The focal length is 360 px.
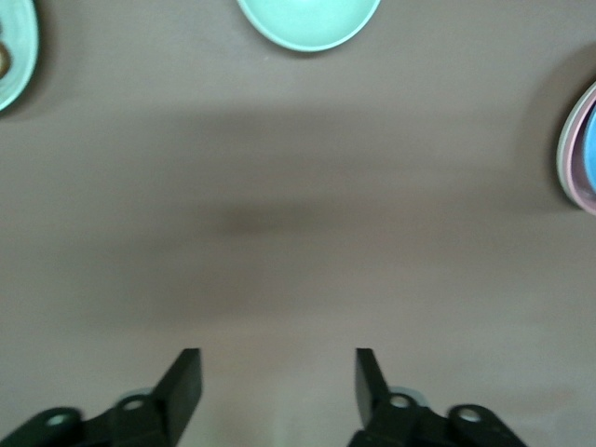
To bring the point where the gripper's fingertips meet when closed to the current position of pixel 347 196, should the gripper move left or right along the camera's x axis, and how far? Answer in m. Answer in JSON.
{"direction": "right", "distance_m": 0.067}

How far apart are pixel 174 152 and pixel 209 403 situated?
1.277 ft

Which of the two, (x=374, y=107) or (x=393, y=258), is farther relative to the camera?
(x=393, y=258)

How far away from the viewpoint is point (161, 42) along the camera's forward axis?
1.156 ft

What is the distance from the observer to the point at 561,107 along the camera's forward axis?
0.426 metres

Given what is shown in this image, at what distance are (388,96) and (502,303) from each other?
361mm

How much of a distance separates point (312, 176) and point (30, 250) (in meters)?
0.344

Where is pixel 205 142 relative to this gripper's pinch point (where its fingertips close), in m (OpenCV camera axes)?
(-0.095, -0.155, 0.232)

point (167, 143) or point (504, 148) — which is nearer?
point (167, 143)

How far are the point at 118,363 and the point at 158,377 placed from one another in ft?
0.194

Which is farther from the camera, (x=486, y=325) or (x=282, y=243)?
(x=486, y=325)

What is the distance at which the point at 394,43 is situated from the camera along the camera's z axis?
0.376 meters

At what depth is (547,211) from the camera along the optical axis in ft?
1.589

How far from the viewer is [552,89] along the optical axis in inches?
16.37

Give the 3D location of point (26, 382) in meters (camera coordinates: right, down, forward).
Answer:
(-0.383, 0.216, 0.500)

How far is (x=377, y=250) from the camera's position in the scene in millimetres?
477

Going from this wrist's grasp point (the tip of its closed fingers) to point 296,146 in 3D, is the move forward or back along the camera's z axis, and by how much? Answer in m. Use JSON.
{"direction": "forward", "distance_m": 0.246}

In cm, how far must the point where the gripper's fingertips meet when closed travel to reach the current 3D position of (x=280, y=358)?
39.3

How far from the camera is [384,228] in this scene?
0.465m

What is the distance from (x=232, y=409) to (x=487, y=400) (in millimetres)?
441

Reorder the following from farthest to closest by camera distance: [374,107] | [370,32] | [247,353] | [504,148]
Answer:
[247,353]
[504,148]
[374,107]
[370,32]

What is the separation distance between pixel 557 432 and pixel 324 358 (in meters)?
0.521

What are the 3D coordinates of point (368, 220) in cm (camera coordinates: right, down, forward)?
(8.5, -0.9, 45.8)

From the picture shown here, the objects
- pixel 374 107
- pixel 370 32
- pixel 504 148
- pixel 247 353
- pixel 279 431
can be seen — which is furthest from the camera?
pixel 279 431

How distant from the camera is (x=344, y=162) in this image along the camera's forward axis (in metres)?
0.423

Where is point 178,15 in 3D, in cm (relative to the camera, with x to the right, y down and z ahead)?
(-11.8, -20.5, 34.5)

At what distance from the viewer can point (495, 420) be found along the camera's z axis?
0.101m
